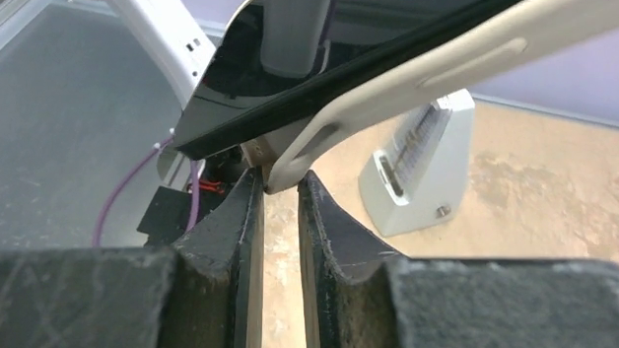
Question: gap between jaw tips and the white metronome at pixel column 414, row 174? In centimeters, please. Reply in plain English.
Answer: The white metronome at pixel column 414, row 174 sits 34 cm from the gripper's fingertips.

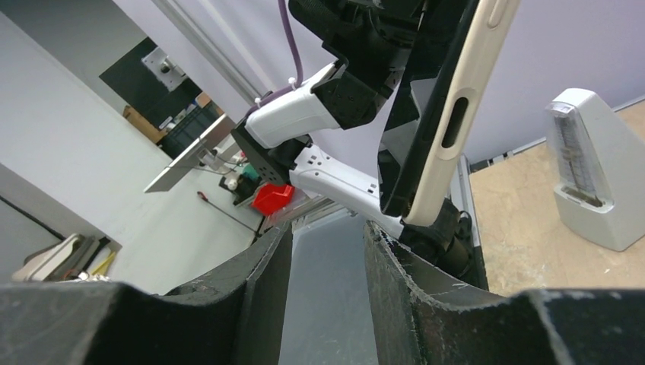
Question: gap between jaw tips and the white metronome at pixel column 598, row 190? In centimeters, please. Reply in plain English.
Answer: The white metronome at pixel column 598, row 190 sits 40 cm from the gripper's fingertips.

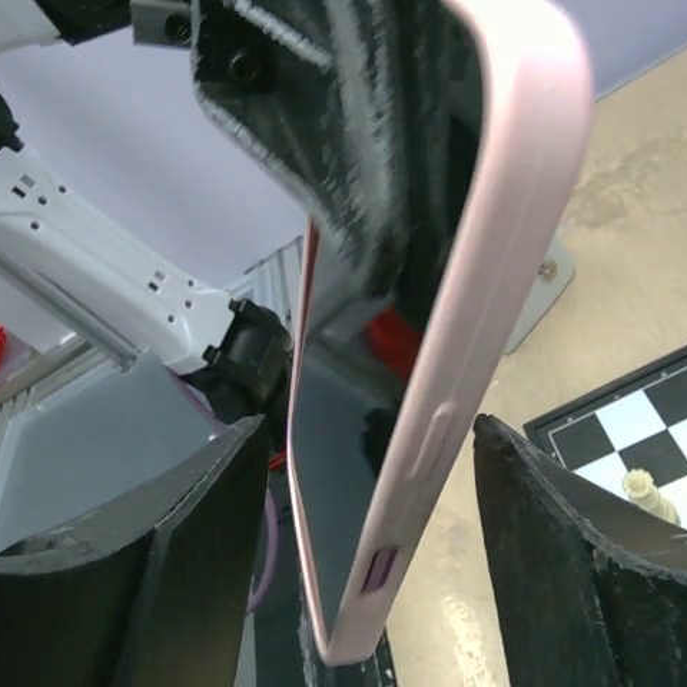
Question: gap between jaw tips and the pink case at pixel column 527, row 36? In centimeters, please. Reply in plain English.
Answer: The pink case at pixel column 527, row 36 sits 10 cm from the gripper's fingertips.

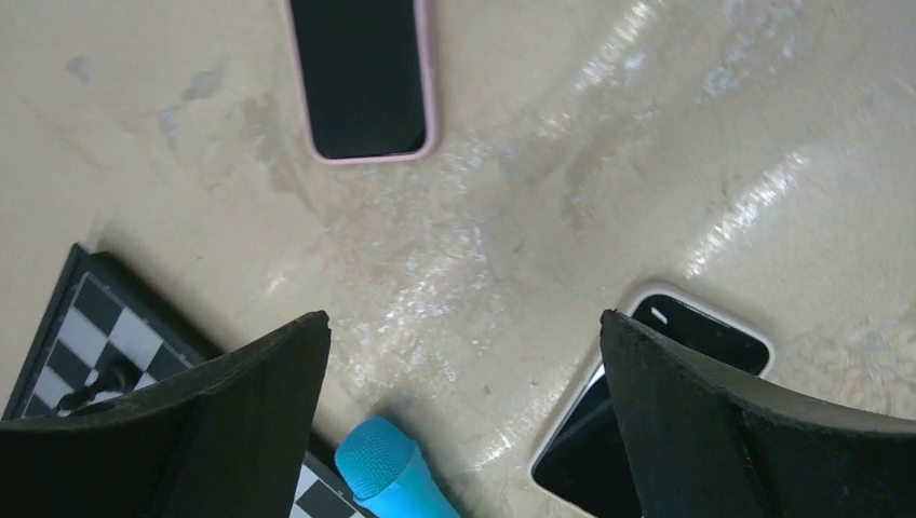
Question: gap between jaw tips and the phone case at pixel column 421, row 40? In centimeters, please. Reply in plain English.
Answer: The phone case at pixel column 421, row 40 sits 16 cm from the gripper's fingertips.

